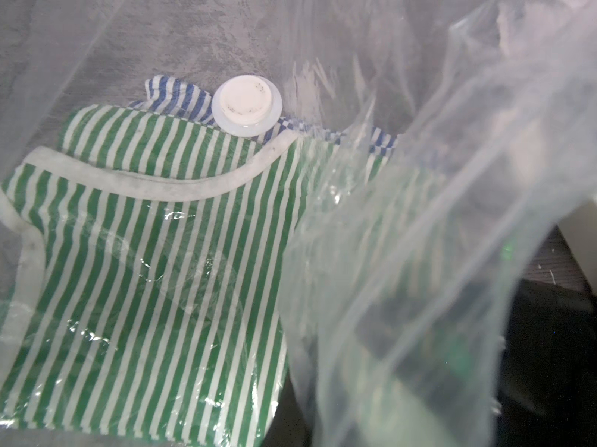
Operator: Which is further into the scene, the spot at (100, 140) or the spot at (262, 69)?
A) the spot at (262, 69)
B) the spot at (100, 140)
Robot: A
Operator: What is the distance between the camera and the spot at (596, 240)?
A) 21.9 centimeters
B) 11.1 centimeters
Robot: A
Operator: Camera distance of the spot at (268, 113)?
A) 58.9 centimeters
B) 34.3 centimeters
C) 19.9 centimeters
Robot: C
